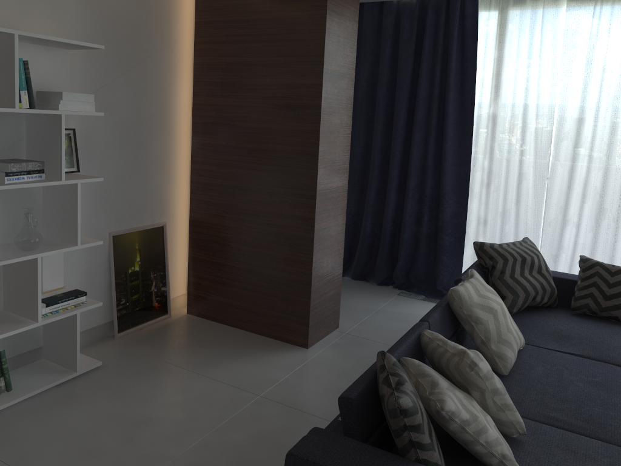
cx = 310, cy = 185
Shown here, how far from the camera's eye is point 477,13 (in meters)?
4.37

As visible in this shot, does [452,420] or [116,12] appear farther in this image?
[116,12]

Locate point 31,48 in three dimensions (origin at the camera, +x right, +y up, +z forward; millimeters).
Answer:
(-1472, 718, 2823)

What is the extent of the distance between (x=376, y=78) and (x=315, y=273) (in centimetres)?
216

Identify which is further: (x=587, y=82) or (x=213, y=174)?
(x=587, y=82)

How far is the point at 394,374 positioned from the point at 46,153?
6.88 feet

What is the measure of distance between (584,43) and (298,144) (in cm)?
243

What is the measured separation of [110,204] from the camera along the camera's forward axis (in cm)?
342

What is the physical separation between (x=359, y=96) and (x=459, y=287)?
261 centimetres

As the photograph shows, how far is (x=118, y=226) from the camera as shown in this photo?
11.5ft

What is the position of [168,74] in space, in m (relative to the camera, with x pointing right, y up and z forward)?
(-0.99, 0.77, 3.74)

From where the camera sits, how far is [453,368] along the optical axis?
204cm

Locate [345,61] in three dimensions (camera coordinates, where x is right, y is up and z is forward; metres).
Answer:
(0.23, 0.81, 3.52)

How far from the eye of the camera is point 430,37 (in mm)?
4570

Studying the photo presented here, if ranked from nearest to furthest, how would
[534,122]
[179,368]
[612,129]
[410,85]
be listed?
[179,368], [612,129], [534,122], [410,85]

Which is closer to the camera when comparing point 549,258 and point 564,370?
point 564,370

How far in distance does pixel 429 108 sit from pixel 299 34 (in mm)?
1717

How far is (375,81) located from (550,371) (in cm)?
298

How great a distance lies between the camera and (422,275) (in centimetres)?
480

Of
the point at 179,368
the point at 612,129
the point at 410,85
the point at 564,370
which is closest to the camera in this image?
the point at 564,370

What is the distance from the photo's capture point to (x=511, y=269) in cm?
346

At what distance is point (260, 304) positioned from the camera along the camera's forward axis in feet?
12.0

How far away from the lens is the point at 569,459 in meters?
1.95
